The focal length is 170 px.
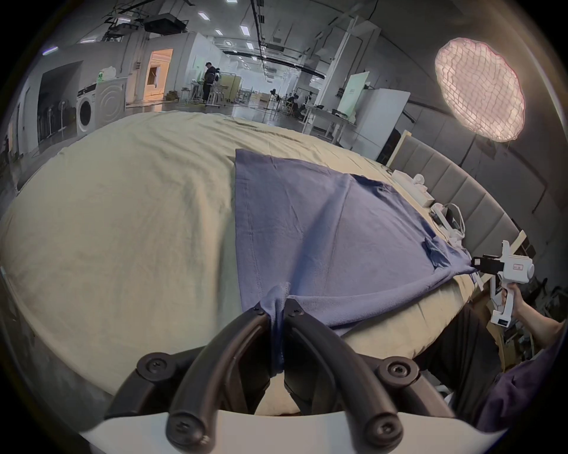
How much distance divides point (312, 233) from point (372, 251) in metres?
0.118

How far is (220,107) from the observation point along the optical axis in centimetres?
395.8

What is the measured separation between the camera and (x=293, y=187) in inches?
12.81

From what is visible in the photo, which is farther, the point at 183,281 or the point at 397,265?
the point at 397,265

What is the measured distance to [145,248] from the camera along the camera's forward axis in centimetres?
14.6

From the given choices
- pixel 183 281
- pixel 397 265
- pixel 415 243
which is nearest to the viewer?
pixel 183 281

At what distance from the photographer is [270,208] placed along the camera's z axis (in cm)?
25.4

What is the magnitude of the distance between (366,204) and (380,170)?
2.270ft

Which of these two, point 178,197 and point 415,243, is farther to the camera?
point 415,243

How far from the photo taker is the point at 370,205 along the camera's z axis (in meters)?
0.406

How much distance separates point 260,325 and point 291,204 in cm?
22.5

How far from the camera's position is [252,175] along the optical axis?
309mm

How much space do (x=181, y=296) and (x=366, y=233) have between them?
1.008 ft

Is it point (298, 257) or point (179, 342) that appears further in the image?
point (298, 257)

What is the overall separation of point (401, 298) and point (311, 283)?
13.8 centimetres

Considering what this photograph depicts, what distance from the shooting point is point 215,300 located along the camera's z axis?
0.458ft

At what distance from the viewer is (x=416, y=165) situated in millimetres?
916

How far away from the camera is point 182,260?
0.155 m

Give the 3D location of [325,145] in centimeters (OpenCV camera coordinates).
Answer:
(23.2, -45.8, 85.1)

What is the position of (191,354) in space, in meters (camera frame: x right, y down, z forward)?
(-0.040, 0.055, 0.052)

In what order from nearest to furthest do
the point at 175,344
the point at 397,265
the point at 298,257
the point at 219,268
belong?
the point at 175,344, the point at 219,268, the point at 298,257, the point at 397,265

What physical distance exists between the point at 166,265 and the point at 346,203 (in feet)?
1.155

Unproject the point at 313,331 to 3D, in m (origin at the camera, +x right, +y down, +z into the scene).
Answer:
(0.013, 0.047, 0.067)
